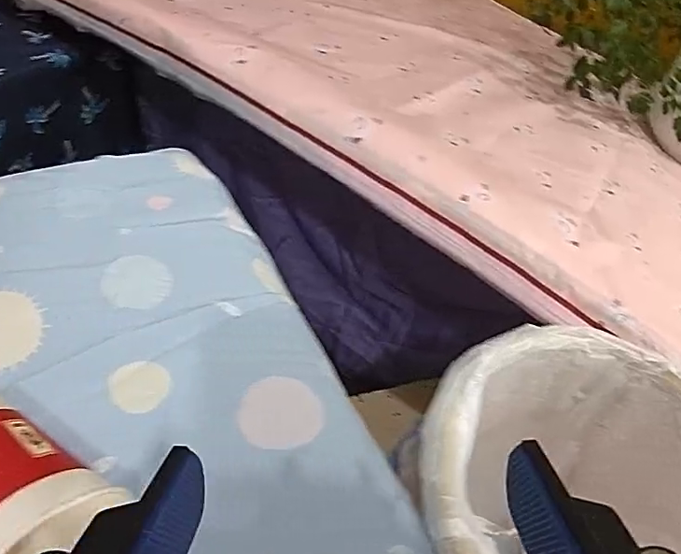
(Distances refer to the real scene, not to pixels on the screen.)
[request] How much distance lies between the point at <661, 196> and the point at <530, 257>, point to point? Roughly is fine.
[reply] 27 cm or so.
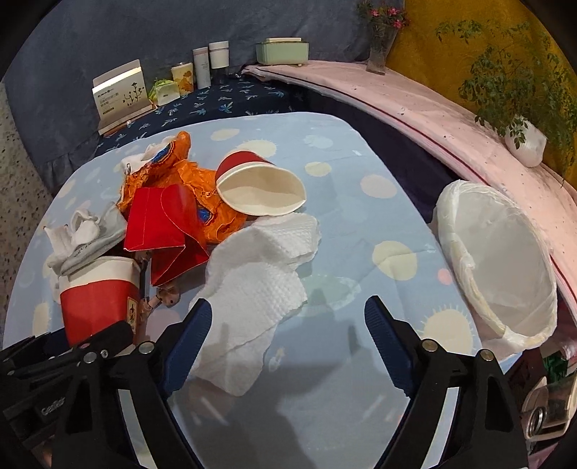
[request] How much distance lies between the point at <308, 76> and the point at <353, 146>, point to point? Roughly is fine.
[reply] 39 cm or so.
